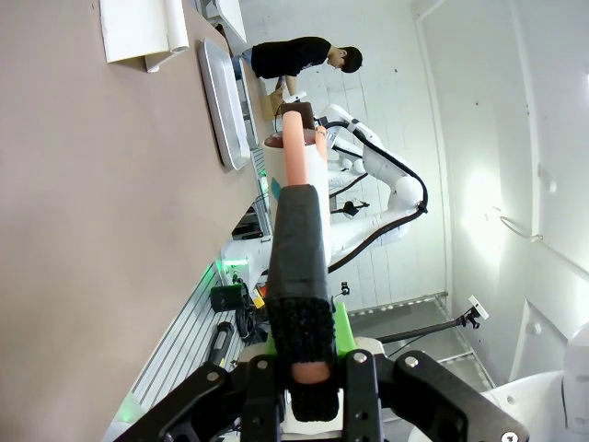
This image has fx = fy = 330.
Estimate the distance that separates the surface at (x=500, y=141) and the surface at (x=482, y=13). 3.8 feet.
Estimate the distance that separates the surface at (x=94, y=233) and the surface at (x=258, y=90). 8.3 feet.
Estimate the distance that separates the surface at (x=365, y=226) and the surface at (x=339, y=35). 11.6 feet.
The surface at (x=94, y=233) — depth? 1.0 feet.
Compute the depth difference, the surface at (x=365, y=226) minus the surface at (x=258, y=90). -4.6 feet.
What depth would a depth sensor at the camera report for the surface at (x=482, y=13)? 6.8 feet.
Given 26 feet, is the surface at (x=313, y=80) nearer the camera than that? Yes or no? Yes.
